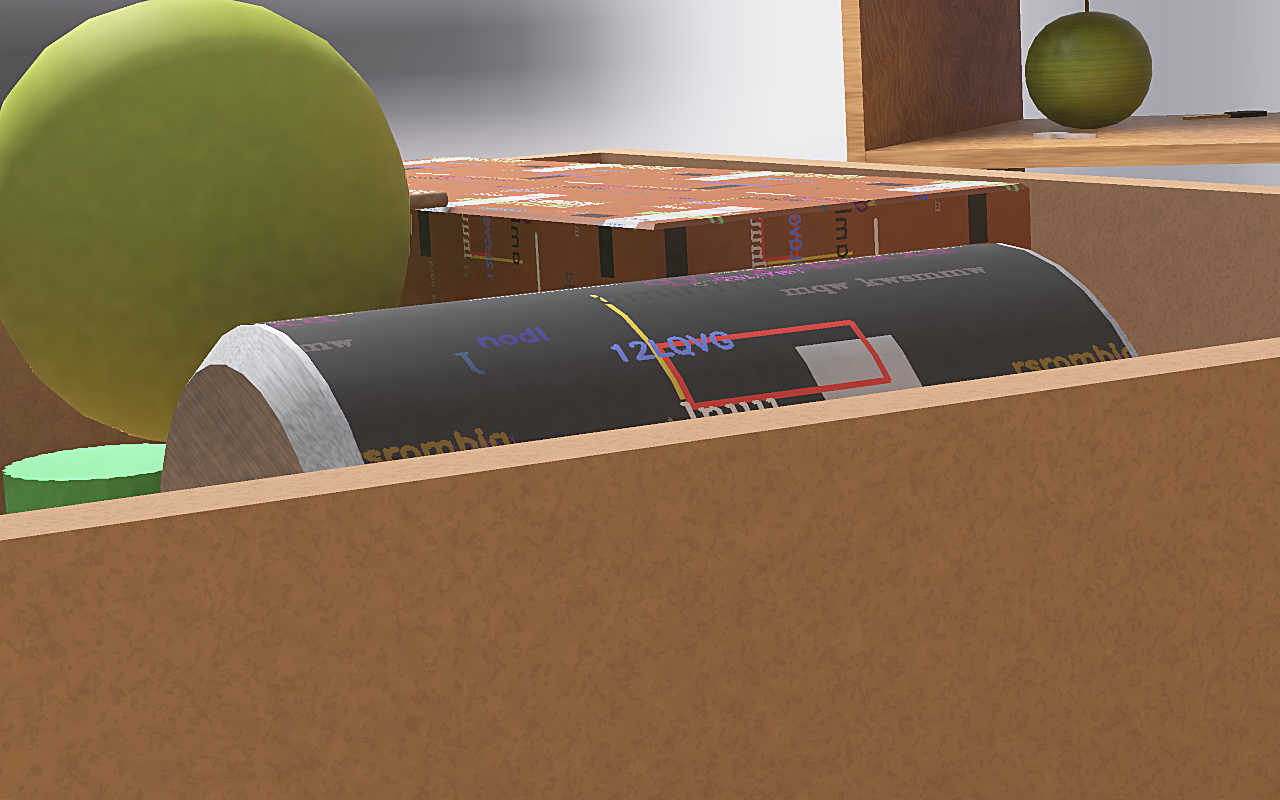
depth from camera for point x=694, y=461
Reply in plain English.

It's about 21.0 centimetres away.

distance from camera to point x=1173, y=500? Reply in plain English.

23.4 centimetres.

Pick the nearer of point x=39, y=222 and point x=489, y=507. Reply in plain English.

Point x=489, y=507 is nearer.

